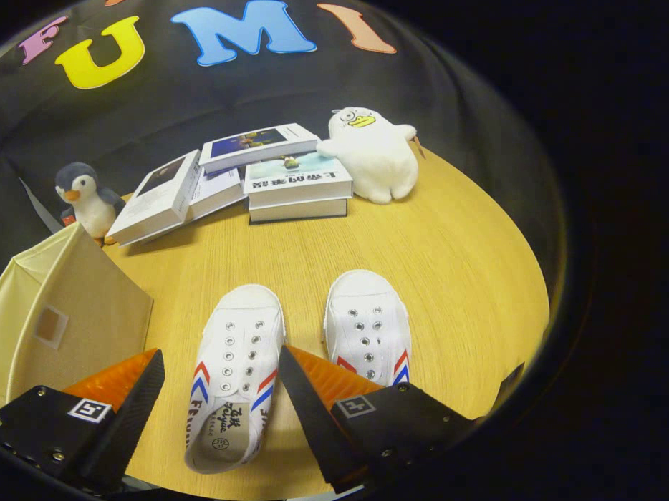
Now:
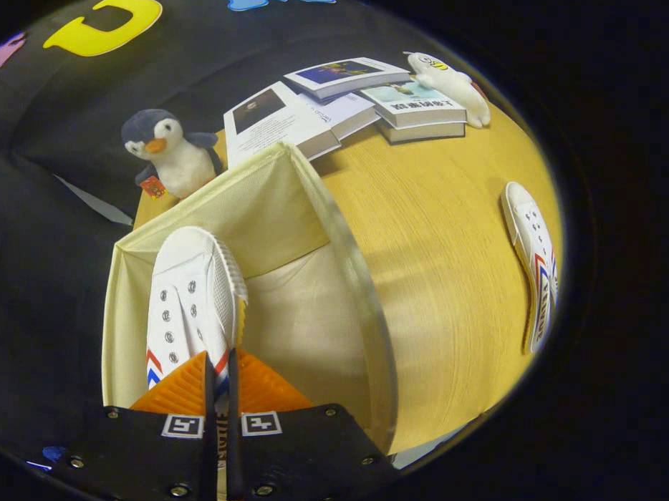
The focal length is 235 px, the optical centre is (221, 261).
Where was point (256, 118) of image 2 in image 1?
[154, 185]
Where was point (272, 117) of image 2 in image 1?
[159, 188]
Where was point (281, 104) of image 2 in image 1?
[173, 176]
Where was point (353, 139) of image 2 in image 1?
[220, 216]
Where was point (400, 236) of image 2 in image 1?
[195, 306]
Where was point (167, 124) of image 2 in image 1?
[83, 180]
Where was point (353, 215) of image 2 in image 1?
[173, 281]
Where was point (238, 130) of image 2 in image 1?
[139, 193]
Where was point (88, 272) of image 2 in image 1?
hidden
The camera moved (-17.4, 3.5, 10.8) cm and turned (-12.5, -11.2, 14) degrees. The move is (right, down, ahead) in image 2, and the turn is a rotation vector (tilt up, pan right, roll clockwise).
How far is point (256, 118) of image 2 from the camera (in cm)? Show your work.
Match in image 1: (154, 185)
Lens distortion: too large to triangulate
Depth by eye ≈ 34.4 cm
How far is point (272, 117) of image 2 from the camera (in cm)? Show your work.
Match in image 1: (159, 188)
Lens distortion: too large to triangulate
Depth by eye ≈ 31.1 cm
